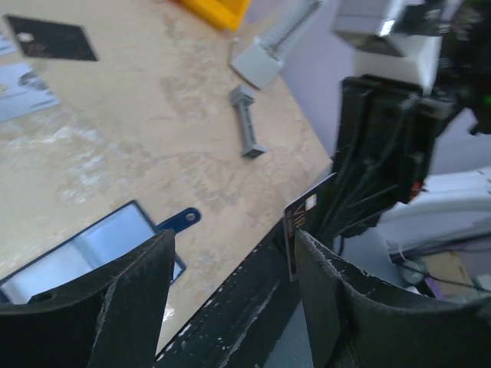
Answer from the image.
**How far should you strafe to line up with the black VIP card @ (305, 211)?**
Right: 5.0 cm

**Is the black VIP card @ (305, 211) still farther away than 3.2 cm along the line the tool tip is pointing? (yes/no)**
Yes

